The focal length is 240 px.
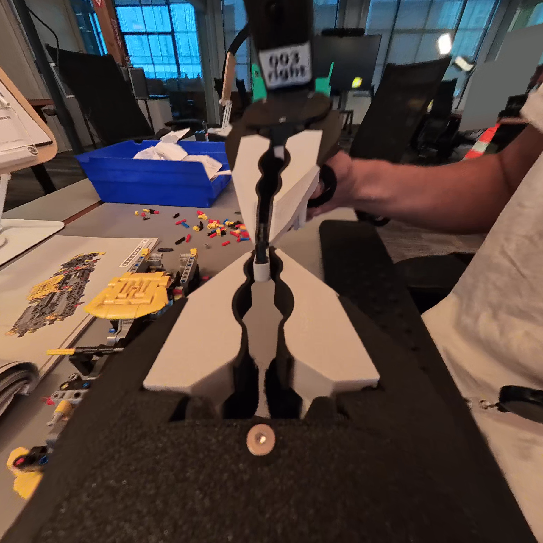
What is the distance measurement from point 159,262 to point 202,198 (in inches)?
9.91

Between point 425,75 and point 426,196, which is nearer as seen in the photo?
point 426,196

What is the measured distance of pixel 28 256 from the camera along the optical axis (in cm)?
37.5

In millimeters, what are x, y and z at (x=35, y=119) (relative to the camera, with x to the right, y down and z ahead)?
(-401, -258, 400)

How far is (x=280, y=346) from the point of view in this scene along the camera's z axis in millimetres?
78

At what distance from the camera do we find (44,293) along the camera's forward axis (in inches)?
12.12

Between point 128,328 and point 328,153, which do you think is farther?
point 128,328

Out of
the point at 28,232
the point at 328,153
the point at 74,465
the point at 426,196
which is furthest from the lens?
the point at 28,232

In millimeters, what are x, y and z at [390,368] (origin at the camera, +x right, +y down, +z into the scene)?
(34, 28, 69)

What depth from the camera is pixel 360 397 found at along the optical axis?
0.202 ft

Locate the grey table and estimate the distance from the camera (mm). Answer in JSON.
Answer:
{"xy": [110, 216], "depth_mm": 500}

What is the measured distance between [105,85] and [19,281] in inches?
54.12

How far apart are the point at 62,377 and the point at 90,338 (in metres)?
0.045

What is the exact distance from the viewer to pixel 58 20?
3713 millimetres

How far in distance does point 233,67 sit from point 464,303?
1.651 metres

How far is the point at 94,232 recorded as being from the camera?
44.2 cm

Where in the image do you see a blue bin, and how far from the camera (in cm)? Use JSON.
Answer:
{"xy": [154, 179], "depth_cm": 50.4}

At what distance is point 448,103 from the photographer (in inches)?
108.88

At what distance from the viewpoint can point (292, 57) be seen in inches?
7.37
